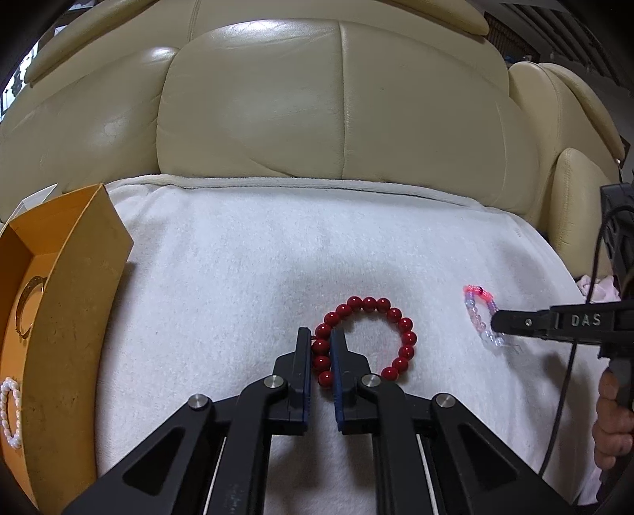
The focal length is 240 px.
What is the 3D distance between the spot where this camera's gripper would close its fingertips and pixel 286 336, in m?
0.017

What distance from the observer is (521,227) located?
289 mm

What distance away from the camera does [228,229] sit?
0.191 m

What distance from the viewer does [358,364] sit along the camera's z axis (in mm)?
91

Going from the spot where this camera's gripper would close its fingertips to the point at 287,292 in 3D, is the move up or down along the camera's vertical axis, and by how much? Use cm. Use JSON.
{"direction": "up", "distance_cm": 2.2}

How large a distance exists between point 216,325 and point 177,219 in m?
0.124

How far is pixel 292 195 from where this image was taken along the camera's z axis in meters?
0.236

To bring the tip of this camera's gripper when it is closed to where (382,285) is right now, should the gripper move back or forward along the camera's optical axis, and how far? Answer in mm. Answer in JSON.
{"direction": "forward", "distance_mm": 37}

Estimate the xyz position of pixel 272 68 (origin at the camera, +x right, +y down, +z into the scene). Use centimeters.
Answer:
(-5.2, -23.5, 20.5)

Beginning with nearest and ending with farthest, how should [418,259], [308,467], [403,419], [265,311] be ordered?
[403,419], [308,467], [265,311], [418,259]

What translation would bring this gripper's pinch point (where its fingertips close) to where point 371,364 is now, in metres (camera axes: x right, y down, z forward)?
(0.031, 0.017, -0.004)

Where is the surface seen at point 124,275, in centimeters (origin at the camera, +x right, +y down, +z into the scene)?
(-15.1, 0.3, 14.7)

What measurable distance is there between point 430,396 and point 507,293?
144 mm

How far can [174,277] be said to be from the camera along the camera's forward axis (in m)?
0.152

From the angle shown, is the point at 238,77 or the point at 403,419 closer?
the point at 403,419

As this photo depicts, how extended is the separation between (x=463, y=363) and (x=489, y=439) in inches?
3.93

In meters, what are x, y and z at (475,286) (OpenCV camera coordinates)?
(0.136, 0.013, 0.178)

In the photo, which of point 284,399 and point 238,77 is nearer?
point 284,399

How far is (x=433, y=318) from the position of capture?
0.153 m

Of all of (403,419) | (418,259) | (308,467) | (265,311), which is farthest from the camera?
(418,259)

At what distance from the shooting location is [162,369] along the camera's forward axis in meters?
0.109

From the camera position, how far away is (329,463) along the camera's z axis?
90 millimetres

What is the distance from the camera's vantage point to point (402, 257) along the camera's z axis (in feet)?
0.621

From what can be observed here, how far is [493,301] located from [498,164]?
25.4 centimetres

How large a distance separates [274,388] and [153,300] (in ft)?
0.381

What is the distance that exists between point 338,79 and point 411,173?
14.2cm

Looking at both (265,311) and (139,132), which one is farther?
(139,132)
